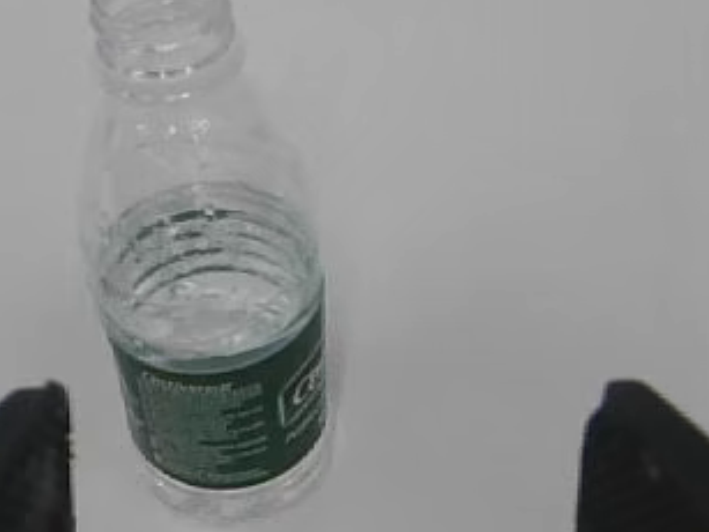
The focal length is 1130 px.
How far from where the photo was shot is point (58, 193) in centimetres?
42.9

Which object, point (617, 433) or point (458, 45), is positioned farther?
point (458, 45)

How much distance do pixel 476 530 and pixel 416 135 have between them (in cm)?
16.8

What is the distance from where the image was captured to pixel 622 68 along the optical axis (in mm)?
473

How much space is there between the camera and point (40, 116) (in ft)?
1.495

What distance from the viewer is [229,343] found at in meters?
0.280

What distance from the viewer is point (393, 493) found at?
34.8 cm

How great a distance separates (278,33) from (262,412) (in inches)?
9.36

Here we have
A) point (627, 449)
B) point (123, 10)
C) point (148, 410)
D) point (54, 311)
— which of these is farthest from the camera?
point (54, 311)

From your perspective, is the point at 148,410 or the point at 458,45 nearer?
the point at 148,410

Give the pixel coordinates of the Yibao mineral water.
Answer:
(202, 253)

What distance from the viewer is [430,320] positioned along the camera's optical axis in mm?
390

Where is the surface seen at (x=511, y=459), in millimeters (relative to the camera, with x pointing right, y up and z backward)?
(48, -59, -356)

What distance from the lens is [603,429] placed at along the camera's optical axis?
0.110 meters

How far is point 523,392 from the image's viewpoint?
0.371 metres

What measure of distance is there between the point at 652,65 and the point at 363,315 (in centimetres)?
17.8

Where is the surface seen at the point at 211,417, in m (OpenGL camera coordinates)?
(-0.037, -0.039, -0.294)
